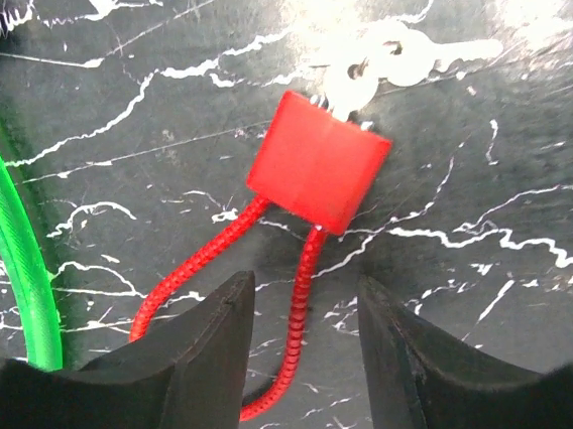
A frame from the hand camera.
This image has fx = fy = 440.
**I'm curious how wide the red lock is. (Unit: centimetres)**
Roughly 3.2 cm.

